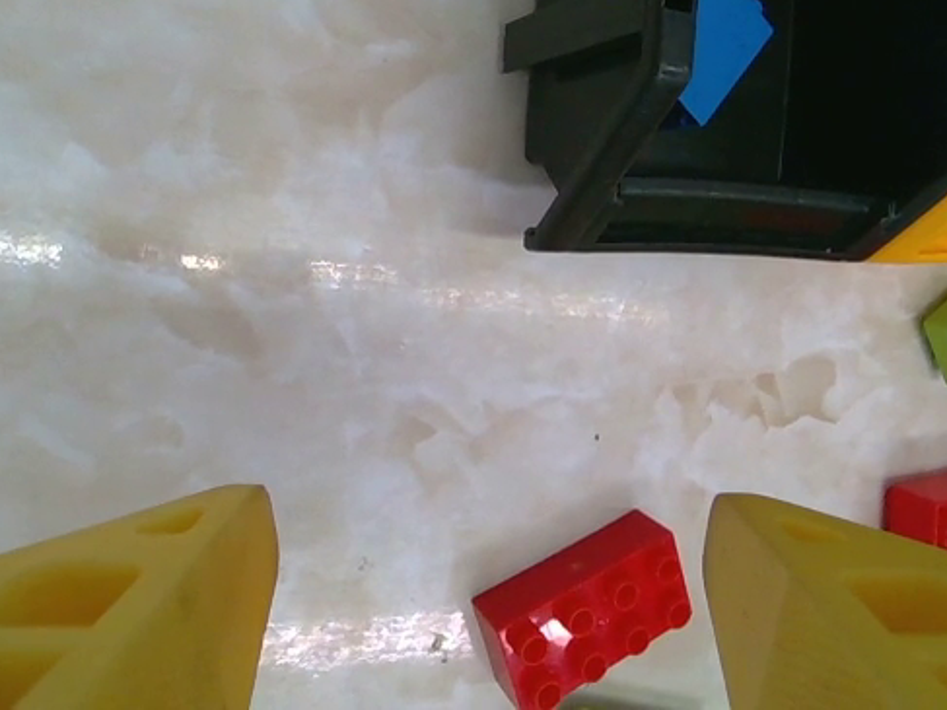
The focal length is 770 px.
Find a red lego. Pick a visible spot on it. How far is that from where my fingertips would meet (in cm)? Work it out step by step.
Where the fingertips would meet: pixel (491, 528), depth ≈ 9.4 cm
Red lego: pixel (586, 607), depth ≈ 22.6 cm
Forward = object depth - fingertip depth = 22.6 - 9.4 = 13.2 cm
Right of the fingertips ≈ 2.9 cm
Down from the fingertips ≈ 7.2 cm
Distance = sqrt(forward^2 + right^2 + down^2) = sqrt(13.2^2 + 2.9^2 + 7.2^2) = 15.3 cm
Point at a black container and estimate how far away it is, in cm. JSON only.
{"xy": [889, 86], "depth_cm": 22.9}
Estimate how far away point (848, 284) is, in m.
0.289
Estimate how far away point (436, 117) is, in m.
0.217
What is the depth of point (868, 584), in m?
0.070
